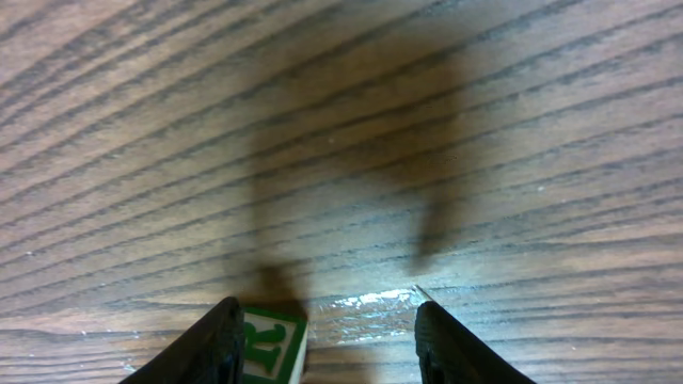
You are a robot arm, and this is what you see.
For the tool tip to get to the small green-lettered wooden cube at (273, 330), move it 21 millimeters to the left, 18 millimeters down and 13 millimeters forward.
